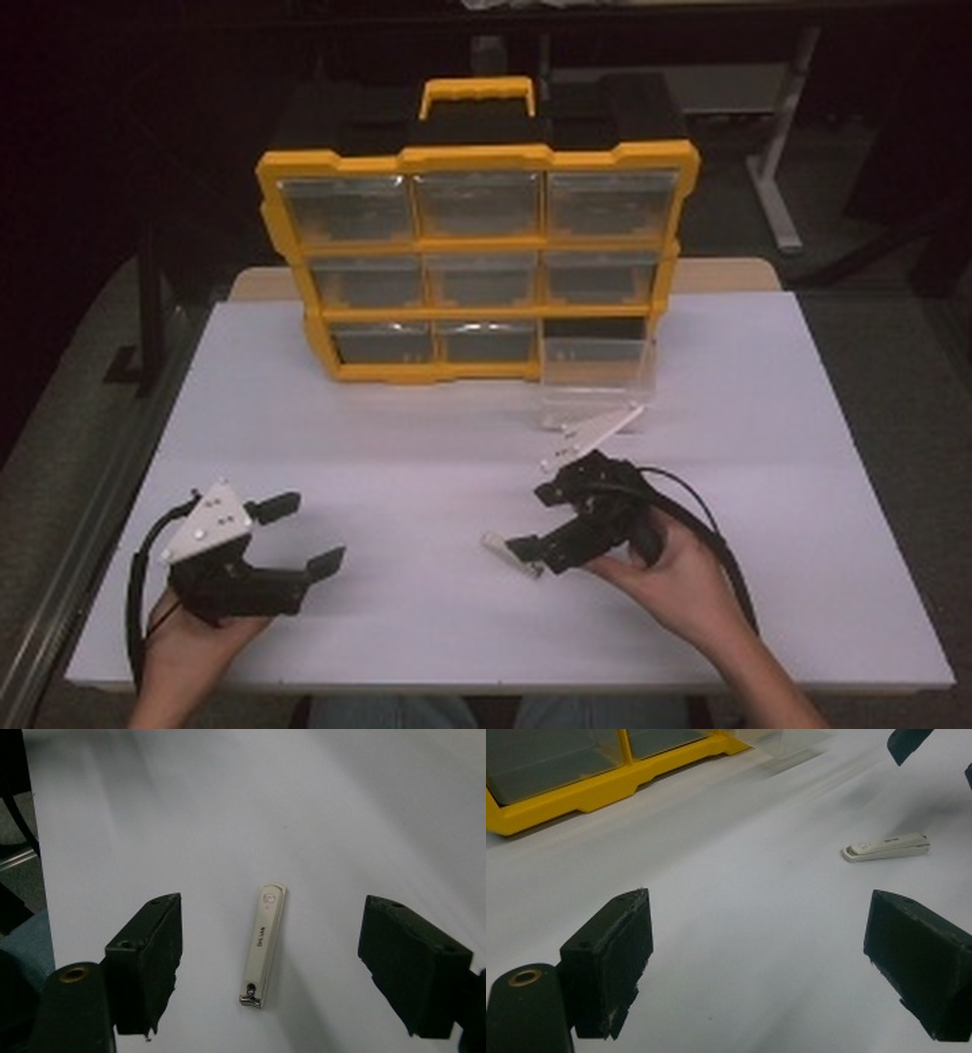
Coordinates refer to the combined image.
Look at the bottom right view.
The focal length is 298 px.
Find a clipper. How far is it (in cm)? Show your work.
Position in the image: (886, 847)
Opposite edges: (842, 853), (928, 842)
Size in the image = sqrt((928 - 842)^2 + (853 - 842)^2) = 87 px
Actual size: about 7.2 cm
Distance from the camera = focal length * actual size / size in the image = 298 * 7.2 / 87 = 24.7 cm
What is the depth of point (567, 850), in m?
0.246
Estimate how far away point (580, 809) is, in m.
0.276
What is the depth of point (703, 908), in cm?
20.6
